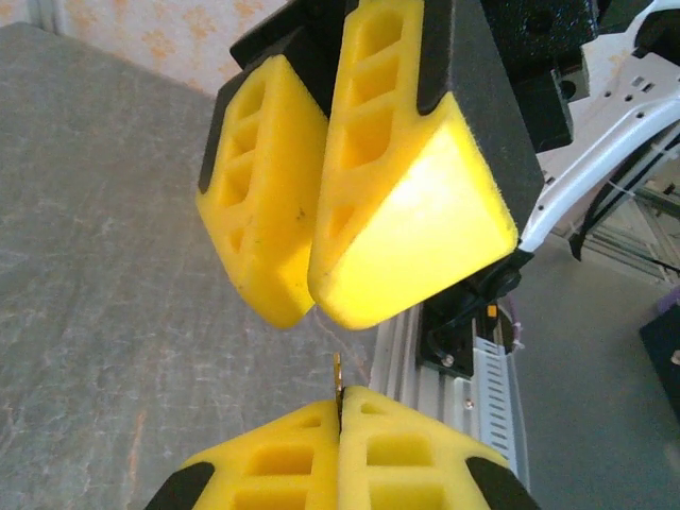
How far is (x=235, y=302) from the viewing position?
1.479ft

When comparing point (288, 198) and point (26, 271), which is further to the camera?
point (26, 271)

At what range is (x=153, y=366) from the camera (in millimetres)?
377

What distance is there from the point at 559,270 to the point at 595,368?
0.611ft

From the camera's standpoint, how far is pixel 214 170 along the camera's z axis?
0.10 m

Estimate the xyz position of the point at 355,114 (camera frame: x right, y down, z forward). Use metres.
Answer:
(0.004, -0.026, 0.076)

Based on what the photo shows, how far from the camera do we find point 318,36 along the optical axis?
115 millimetres

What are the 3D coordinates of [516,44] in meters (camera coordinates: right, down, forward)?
(0.046, -0.054, 0.106)

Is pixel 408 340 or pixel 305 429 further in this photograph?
pixel 408 340

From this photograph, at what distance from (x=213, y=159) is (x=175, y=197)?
0.46m

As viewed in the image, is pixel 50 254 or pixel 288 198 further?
pixel 50 254

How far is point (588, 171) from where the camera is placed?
379 millimetres

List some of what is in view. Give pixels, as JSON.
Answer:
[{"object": "thin metal key", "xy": [337, 374]}]

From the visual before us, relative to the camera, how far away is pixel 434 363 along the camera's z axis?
46.8 cm

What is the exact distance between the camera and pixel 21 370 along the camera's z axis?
0.34 metres

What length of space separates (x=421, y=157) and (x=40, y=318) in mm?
423

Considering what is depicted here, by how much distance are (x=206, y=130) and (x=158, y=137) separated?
7.9 centimetres

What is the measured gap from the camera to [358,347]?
462 mm
